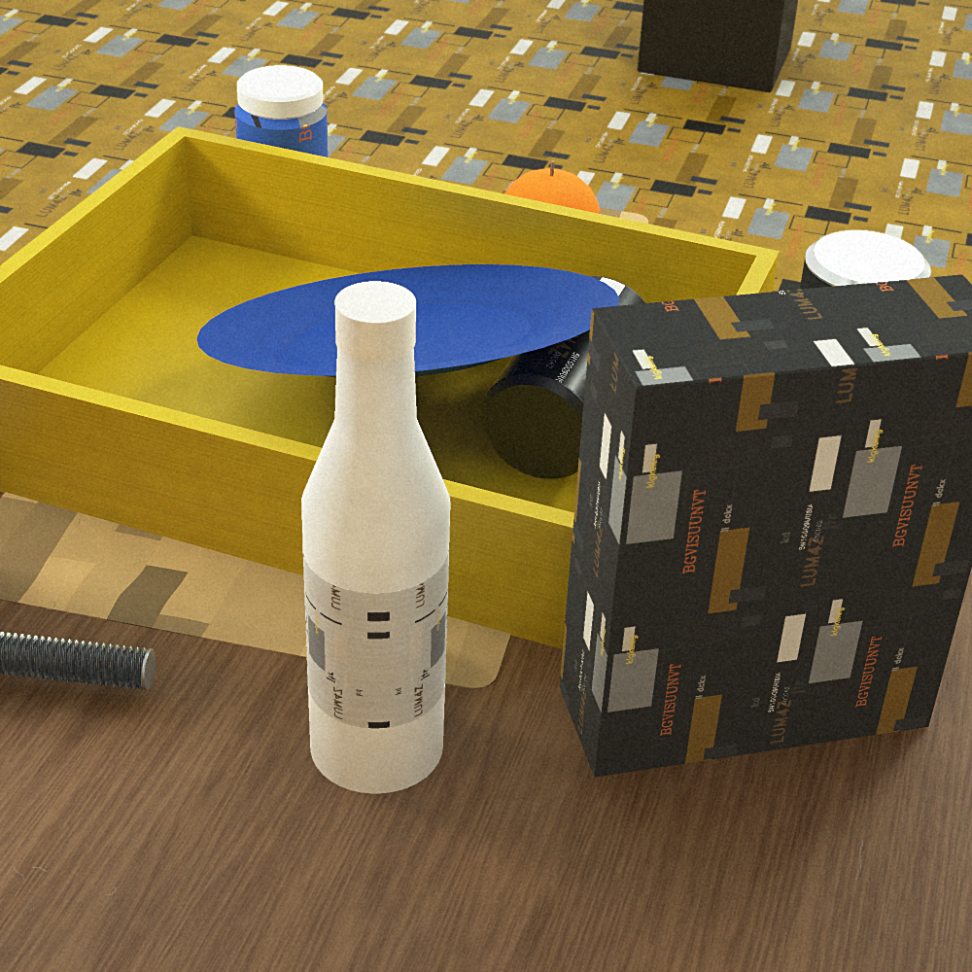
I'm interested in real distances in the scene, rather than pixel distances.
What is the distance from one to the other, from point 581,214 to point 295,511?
0.301 m

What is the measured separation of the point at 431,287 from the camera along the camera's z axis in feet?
3.311

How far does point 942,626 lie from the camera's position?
2.442 feet

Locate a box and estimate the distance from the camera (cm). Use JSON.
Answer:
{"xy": [768, 520], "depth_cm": 68.2}

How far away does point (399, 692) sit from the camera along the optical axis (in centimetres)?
70.5

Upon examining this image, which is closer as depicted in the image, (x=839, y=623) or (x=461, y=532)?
(x=839, y=623)

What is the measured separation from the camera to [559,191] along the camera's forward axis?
1.078m

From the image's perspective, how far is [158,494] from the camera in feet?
2.820

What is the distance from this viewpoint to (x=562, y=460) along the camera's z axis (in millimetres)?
907

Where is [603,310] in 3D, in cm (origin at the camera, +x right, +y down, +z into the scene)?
(4.7, -7.0, 67.0)

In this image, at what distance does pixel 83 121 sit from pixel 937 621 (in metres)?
2.376

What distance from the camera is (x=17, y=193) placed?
8.621ft

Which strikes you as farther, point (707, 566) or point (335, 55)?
point (335, 55)

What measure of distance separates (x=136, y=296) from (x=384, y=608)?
46.1 cm

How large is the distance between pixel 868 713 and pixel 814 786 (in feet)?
0.146

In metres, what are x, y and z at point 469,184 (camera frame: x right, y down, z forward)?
(-0.026, -0.485, 2.711)

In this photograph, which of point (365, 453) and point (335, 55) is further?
point (335, 55)

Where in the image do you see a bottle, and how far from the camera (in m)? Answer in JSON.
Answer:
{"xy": [375, 560], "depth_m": 0.660}

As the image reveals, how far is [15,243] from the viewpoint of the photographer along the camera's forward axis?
2.502 m
